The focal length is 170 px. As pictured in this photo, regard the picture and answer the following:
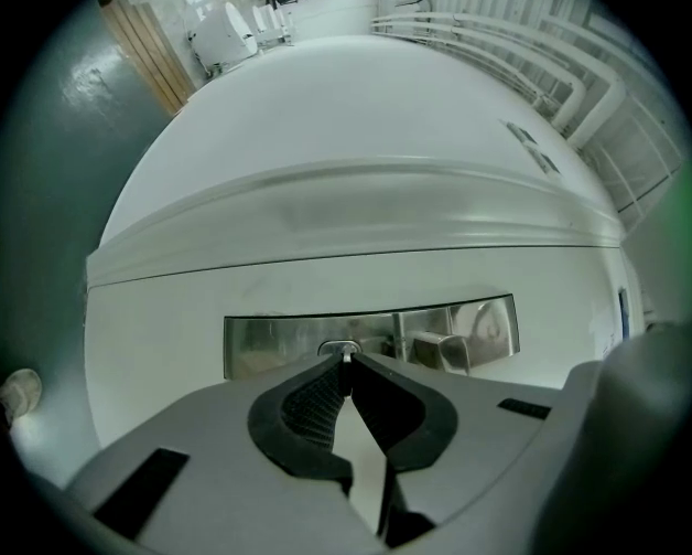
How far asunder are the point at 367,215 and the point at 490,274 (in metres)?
0.15

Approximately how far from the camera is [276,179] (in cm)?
16.9

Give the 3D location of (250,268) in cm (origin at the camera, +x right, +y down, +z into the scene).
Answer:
(-10.4, -0.9, 16.7)

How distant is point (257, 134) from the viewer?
226mm

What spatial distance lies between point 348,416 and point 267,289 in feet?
0.48

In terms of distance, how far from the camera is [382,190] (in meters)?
0.16

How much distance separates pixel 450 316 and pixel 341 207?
153mm

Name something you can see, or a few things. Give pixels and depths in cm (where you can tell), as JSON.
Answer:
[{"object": "lock plate", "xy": [269, 344], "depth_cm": 14.4}, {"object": "door handle", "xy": [443, 350]}, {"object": "thin key", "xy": [346, 354]}]

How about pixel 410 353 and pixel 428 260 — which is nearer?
pixel 410 353

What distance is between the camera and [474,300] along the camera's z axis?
146 mm

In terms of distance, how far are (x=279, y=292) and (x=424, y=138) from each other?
298 mm

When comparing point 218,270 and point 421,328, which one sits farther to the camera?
point 218,270

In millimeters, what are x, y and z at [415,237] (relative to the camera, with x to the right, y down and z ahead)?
(73, -42, 165)

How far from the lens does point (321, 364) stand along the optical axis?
0.09m

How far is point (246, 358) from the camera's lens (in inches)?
5.56

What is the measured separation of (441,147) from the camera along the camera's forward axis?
0.18 meters

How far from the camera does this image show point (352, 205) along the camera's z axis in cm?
16.6

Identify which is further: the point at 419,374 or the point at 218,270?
the point at 218,270
